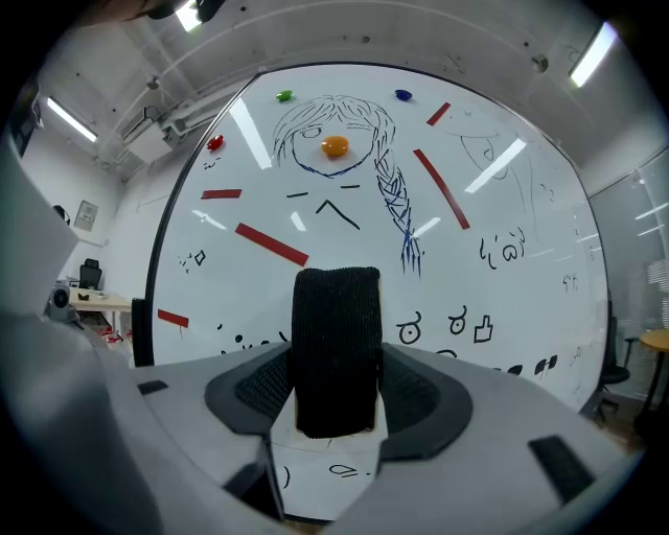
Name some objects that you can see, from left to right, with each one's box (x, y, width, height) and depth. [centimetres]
- red magnetic strip: [201, 189, 40, 11], 14.8 cm
- red magnet: [207, 135, 17, 17], 16.2 cm
- red magnetic strip: [235, 224, 73, 42], 13.7 cm
- orange magnet: [321, 136, 28, 21], 14.2 cm
- red magnetic strip: [414, 149, 56, 81], 13.2 cm

